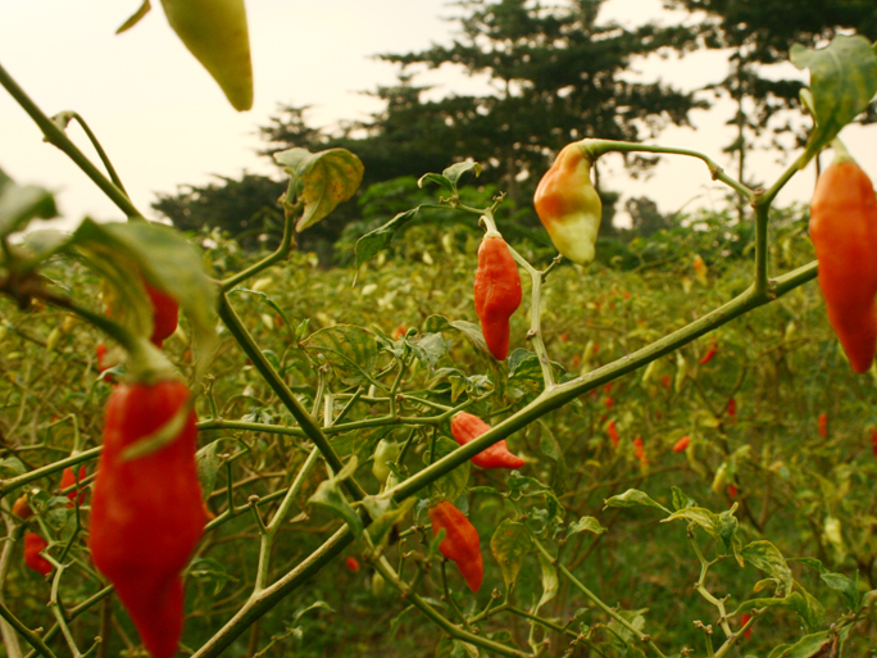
[request] Find the real distance, not the image one, between the ripening chili pepper at 146,507 and the green leaf at 153,266. A rough figure will do. Reply in plain English.
[reply] My estimate is 5 cm.
[request] What's the distance from my viewpoint to the ripening chili pepper at 146,507? A rough figure will do. Reply in plain English.
[reply] Looks like 17 cm.
